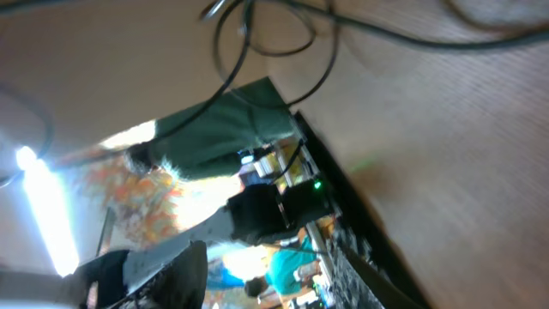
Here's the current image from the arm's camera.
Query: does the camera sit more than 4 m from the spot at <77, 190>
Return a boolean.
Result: false
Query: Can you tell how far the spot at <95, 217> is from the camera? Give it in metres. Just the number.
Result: 2.182
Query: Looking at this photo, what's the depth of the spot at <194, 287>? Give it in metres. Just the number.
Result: 0.080
